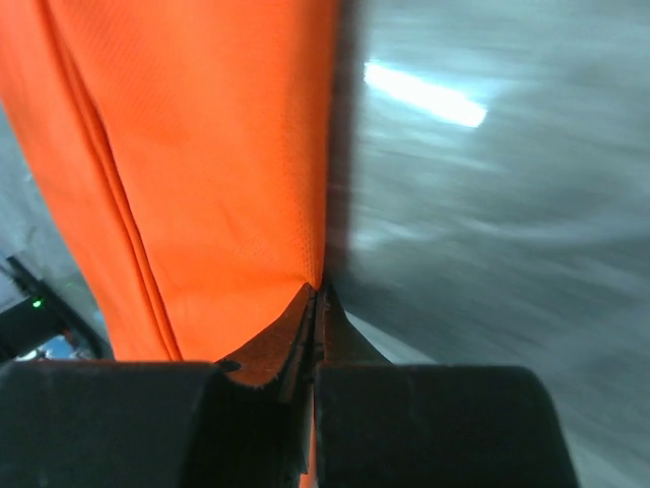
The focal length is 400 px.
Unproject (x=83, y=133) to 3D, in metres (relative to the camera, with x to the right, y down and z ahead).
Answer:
(-0.131, -0.057, 0.208)

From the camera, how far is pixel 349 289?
0.463 feet

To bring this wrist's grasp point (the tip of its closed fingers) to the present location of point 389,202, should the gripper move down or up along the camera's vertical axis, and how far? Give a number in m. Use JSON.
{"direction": "up", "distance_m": 0.029}

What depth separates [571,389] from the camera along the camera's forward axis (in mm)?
107

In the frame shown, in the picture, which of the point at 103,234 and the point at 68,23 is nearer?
the point at 68,23

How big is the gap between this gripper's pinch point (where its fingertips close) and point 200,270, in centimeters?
8.2

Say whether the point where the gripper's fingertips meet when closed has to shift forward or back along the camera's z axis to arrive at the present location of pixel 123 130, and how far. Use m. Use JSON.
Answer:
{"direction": "forward", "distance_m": 0.033}

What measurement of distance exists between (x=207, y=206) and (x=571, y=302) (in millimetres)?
136

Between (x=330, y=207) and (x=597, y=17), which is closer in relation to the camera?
(x=597, y=17)

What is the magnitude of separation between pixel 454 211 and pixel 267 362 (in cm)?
5.8

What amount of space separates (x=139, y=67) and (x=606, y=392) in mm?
186

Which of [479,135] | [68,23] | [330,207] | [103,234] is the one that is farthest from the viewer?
[103,234]

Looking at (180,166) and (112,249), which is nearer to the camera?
(180,166)

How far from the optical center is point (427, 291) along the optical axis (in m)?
0.120

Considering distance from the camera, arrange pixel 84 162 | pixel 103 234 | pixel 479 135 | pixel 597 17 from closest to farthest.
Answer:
pixel 597 17 < pixel 479 135 < pixel 84 162 < pixel 103 234

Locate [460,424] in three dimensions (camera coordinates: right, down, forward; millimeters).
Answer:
(10, 14, 31)

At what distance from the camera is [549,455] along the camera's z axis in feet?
0.096

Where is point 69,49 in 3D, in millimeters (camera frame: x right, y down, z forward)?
(-119, -87, 179)

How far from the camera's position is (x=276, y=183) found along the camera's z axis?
133 mm

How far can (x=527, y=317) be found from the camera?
10.4 centimetres

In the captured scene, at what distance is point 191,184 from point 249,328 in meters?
0.075

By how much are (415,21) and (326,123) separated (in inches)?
1.48

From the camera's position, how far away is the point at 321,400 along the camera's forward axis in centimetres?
3.2

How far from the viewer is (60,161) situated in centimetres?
24.6

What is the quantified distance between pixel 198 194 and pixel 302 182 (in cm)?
6.4

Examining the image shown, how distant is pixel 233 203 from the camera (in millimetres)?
156

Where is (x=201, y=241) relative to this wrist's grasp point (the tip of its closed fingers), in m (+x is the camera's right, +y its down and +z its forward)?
(-0.056, -0.019, 0.038)
